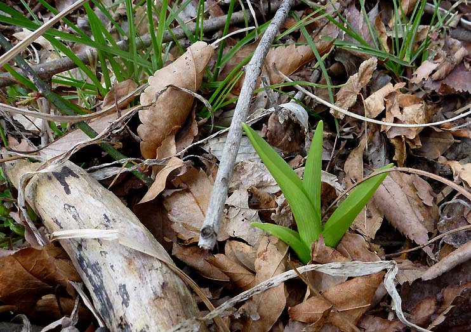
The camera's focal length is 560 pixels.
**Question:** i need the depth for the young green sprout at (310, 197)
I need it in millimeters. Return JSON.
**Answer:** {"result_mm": 331}

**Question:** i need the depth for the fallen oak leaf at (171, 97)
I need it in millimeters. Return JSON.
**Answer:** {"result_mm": 410}

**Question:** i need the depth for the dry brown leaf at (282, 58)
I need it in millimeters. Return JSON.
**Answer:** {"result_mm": 456}

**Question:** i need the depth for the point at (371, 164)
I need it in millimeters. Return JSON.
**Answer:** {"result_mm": 413}

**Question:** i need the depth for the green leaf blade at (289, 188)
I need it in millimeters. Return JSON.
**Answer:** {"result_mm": 314}

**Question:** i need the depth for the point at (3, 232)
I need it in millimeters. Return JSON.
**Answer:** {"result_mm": 404}

